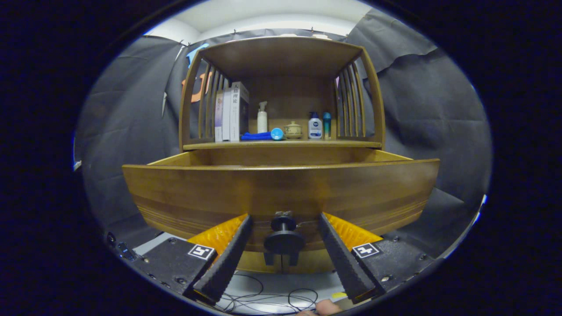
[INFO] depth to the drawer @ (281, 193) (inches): 5.4
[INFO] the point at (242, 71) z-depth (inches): 19.6
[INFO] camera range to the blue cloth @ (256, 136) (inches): 19.8
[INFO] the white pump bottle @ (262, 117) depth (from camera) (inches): 23.0
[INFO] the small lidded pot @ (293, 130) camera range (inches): 22.4
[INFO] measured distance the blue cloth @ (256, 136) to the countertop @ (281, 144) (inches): 9.1
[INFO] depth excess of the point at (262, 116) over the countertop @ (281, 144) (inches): 11.1
